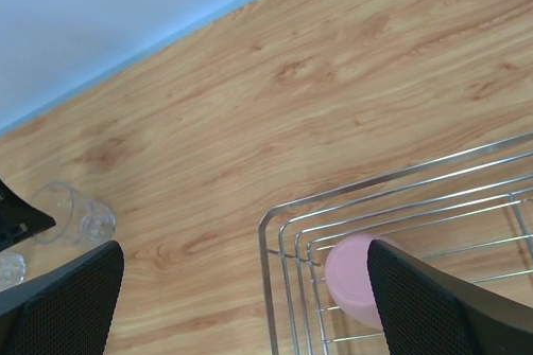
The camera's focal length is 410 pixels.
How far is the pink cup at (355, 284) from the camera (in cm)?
30.5
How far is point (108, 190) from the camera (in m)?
0.62
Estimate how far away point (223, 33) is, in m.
0.61
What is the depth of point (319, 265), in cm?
44.1
